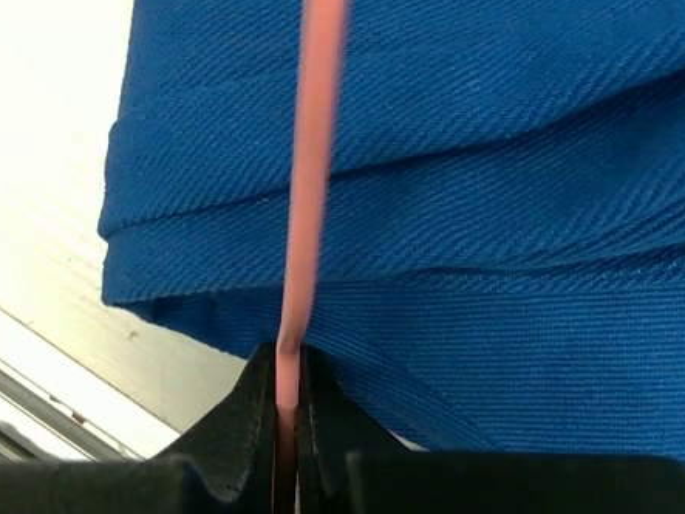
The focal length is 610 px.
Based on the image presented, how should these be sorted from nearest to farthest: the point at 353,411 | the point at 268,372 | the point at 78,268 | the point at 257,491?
the point at 257,491 → the point at 353,411 → the point at 268,372 → the point at 78,268

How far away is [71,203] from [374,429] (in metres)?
0.103

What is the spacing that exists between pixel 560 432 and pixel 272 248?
6.8cm

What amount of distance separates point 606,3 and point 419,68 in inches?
1.40

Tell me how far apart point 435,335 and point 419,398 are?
14 millimetres

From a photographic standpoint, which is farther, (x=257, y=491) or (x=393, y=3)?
(x=393, y=3)

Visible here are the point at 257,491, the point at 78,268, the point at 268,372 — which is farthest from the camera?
the point at 78,268

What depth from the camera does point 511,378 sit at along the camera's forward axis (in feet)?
0.407

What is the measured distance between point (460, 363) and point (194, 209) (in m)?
0.061

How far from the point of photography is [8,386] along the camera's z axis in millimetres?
154

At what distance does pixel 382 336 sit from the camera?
0.126m

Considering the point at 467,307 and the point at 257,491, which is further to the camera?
the point at 467,307

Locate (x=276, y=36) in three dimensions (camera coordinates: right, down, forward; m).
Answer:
(-0.013, -0.042, 0.116)

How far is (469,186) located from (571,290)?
2.9 cm

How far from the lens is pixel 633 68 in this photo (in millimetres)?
108

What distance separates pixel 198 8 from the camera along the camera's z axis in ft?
0.391

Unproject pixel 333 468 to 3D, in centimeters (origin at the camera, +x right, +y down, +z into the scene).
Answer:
(-0.1, 2.7, 7.6)

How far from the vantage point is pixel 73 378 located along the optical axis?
0.153m

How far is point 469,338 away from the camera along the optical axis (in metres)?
0.124

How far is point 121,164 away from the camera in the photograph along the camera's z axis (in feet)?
0.389

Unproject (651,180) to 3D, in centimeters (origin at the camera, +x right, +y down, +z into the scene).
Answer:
(5.4, -1.3, 11.1)

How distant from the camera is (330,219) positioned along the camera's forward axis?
11.8 cm

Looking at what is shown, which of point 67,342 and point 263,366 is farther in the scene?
point 67,342
